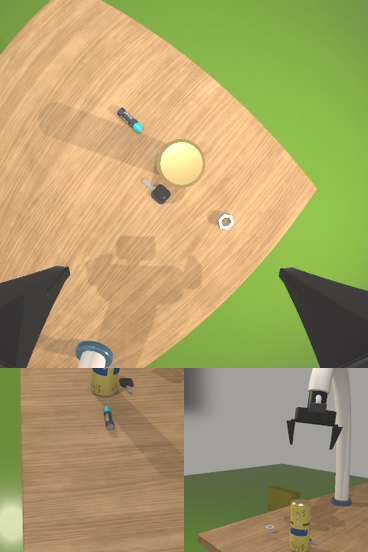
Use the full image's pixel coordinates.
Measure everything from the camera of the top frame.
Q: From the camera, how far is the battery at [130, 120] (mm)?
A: About 333 millimeters from the camera.
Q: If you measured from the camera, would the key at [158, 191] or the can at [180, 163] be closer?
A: The can is closest.
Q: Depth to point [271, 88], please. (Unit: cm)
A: Roughly 110.4 centimeters from the viewpoint.
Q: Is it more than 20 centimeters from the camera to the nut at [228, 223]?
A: Yes.
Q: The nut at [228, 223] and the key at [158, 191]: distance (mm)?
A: Around 136 millimeters, point to point.
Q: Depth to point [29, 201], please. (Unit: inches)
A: It's about 13.1 inches away.
